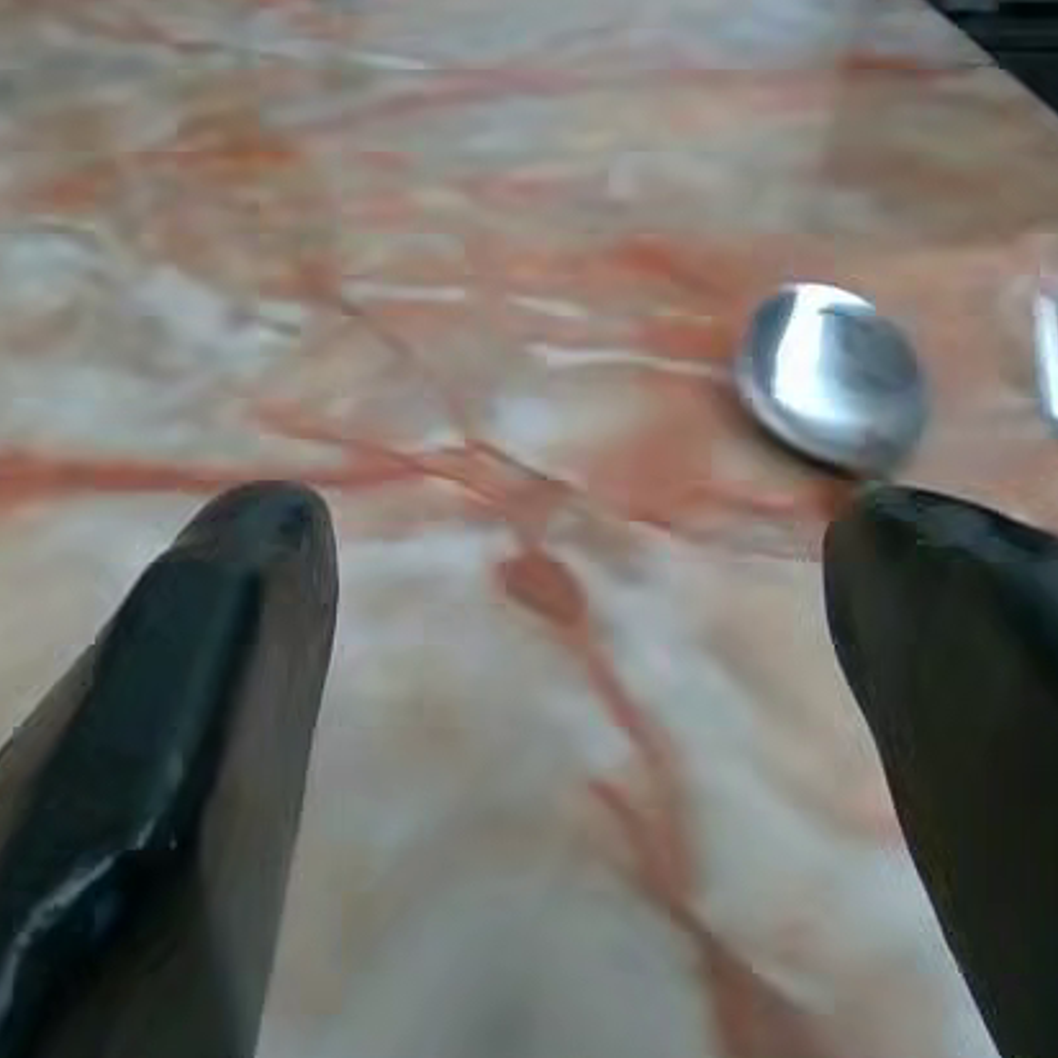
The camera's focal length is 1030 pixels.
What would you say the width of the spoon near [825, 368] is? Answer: 0.041 meters.
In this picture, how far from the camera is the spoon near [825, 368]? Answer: 0.223 meters.
